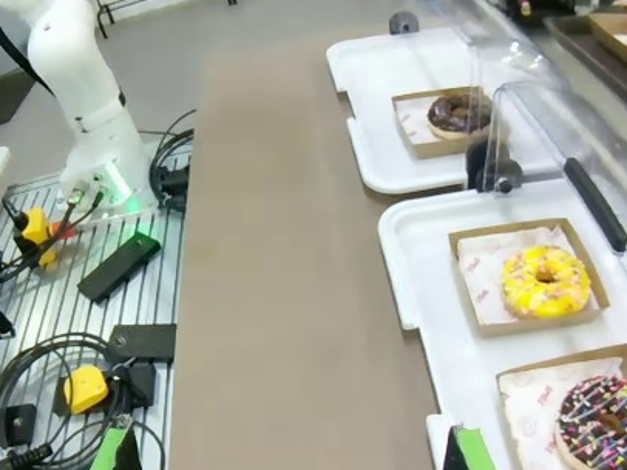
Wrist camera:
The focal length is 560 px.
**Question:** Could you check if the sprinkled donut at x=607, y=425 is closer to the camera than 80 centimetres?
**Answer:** Yes

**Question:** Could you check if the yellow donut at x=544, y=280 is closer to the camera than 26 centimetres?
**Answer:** No

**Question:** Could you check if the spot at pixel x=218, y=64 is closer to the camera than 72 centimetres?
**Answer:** No

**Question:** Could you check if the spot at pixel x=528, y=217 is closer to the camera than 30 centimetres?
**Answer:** No

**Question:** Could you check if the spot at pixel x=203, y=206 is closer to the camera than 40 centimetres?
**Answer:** No

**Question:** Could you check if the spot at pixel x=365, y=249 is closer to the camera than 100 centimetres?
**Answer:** Yes

